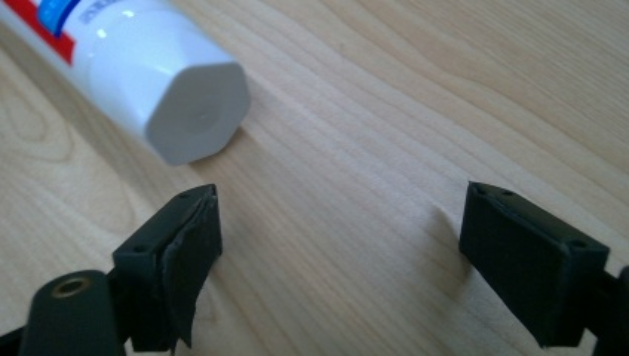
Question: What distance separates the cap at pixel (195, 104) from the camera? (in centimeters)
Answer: 8.9 centimeters

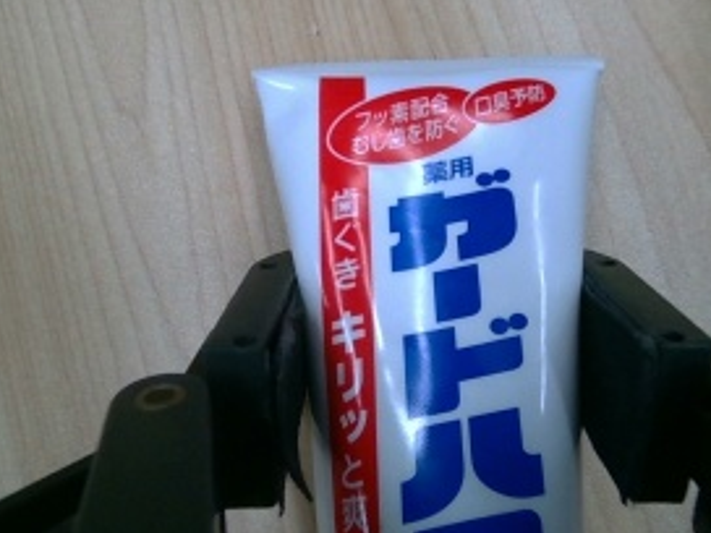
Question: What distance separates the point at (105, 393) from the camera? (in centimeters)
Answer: 11.5 centimeters

